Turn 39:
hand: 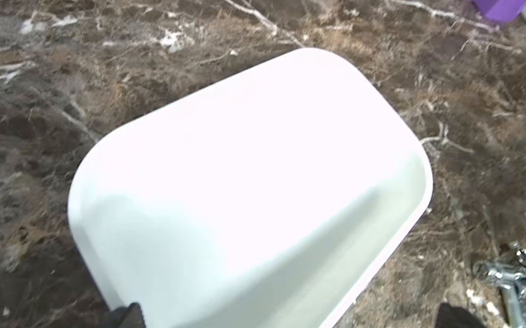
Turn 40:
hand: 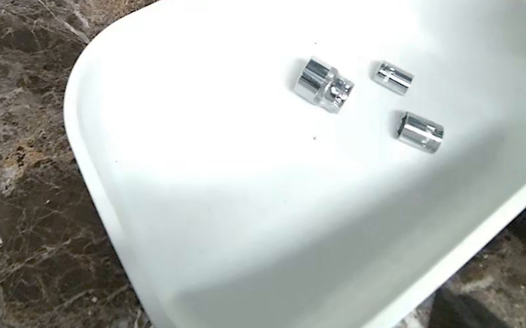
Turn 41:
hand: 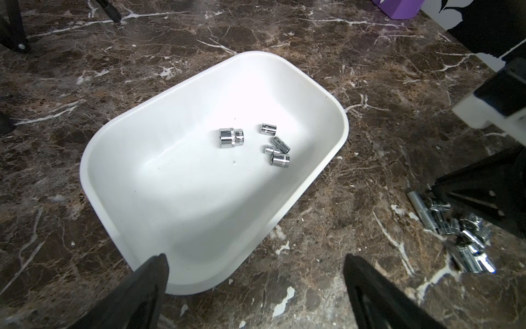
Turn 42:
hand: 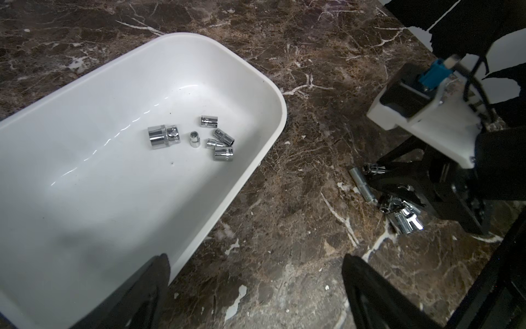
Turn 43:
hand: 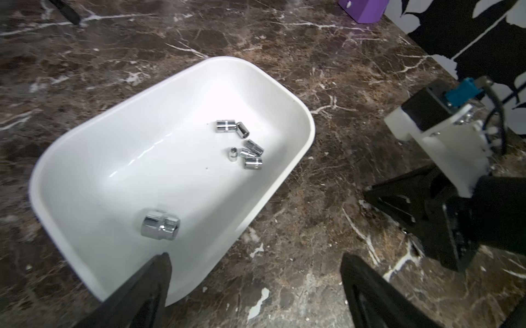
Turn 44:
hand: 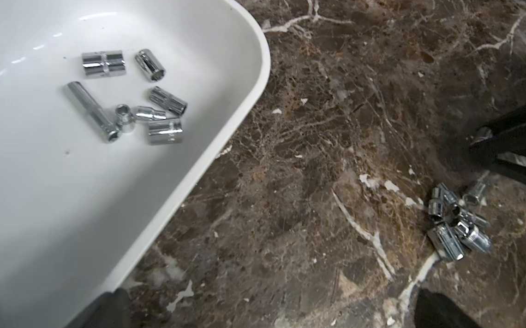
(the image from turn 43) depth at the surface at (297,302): 0.188 metres
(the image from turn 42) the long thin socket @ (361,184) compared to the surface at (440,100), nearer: The surface at (440,100)
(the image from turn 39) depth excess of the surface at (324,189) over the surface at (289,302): 0.046 metres
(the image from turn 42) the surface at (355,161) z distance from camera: 0.268 metres
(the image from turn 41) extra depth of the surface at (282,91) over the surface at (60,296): 0.096 metres
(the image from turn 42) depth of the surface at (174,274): 0.117 metres
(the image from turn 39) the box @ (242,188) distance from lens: 0.268 metres
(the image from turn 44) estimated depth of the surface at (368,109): 0.281 metres
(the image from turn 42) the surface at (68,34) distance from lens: 0.255 metres
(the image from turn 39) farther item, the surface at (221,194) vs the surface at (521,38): The surface at (521,38)
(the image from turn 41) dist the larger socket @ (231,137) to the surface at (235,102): 0.065 metres
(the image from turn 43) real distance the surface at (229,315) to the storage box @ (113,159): 0.191 metres
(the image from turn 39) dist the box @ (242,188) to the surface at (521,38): 0.622 metres
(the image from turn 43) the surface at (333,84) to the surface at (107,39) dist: 0.410 metres
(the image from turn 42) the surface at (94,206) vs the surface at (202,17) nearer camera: The surface at (94,206)
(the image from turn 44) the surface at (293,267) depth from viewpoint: 0.215 metres
